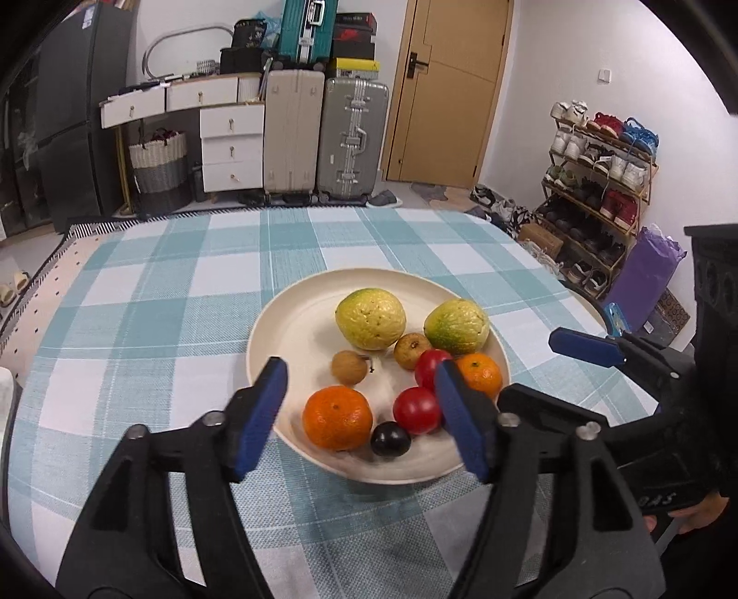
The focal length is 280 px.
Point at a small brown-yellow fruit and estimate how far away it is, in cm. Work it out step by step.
Pixel: (408, 350)
Edges: (398, 363), (423, 335)
Span in the image = √((423 − 398)² + (363 − 335)²) = 38 px
Actual span ≈ 3.4 cm
Depth = focal length × actual span ÷ span in the image = 280 × 3.4 ÷ 38 = 25.1 cm
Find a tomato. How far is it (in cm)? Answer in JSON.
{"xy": [416, 410], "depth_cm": 19.2}
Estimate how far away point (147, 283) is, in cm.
29.9
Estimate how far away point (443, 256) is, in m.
0.434
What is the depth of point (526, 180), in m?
2.063
